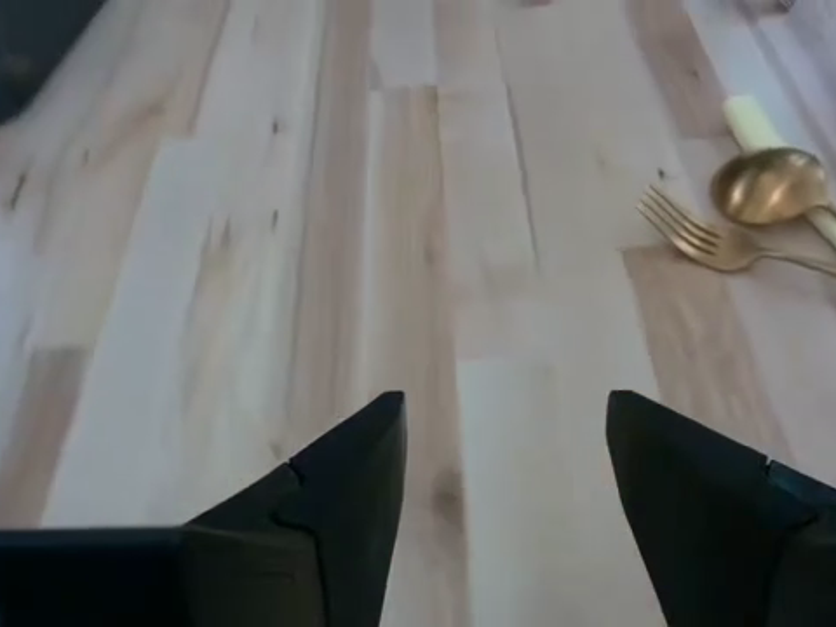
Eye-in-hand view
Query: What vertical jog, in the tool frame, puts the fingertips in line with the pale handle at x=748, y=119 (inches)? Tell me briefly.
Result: It's 2.1 in up.
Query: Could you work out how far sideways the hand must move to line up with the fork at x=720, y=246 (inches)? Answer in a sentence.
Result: The lateral shift required before the jaws line up with the fork at x=720, y=246 is 4.7 in right.
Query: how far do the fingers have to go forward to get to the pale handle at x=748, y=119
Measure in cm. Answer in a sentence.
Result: The approach-axis offset between the TCP and the pale handle at x=748, y=119 is 24.7 cm.
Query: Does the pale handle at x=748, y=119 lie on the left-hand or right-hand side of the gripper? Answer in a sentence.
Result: From the hand's current position, the pale handle at x=748, y=119 is to the right.
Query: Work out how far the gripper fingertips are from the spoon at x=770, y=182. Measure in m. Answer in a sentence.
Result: From the fingertips, the distance to the spoon at x=770, y=182 comes to 0.245 m.
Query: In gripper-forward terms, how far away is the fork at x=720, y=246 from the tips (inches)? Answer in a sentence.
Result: The axial distance from the jaws to the fork at x=720, y=246 is 7.1 in.
